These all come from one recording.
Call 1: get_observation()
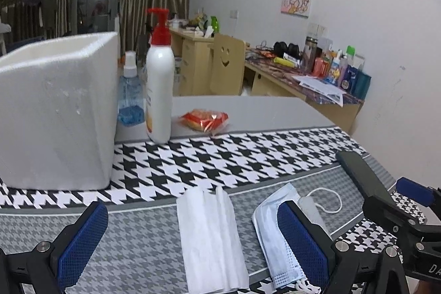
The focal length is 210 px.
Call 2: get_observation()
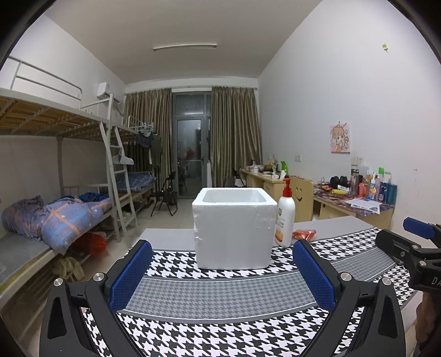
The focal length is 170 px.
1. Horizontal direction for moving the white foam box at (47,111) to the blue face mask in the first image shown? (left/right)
Right.
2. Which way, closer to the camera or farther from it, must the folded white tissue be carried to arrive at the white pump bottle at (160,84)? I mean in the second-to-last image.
Farther.
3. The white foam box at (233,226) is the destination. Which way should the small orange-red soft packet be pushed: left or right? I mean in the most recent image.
Left.
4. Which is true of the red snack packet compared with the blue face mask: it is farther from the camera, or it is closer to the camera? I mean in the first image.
Farther.
